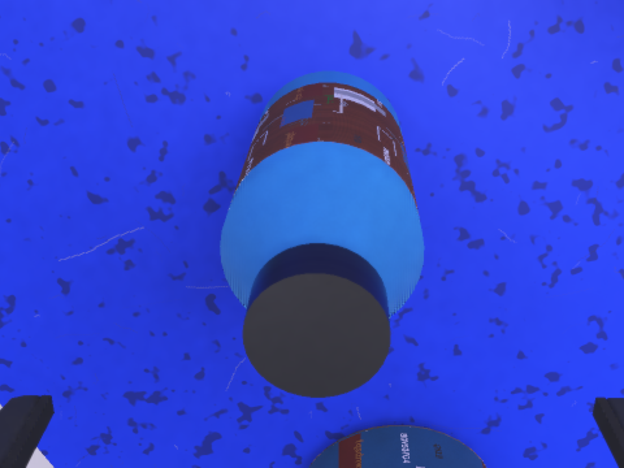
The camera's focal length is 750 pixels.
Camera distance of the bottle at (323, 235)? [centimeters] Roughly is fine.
16
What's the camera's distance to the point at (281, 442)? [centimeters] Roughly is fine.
32
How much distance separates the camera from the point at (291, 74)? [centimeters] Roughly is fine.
25
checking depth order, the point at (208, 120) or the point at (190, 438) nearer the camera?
point at (208, 120)
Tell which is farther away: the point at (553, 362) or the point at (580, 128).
point at (553, 362)
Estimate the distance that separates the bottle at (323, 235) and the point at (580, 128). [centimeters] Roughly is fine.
13
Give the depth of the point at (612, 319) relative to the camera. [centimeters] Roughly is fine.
29
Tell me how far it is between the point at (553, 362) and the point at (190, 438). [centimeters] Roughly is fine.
15
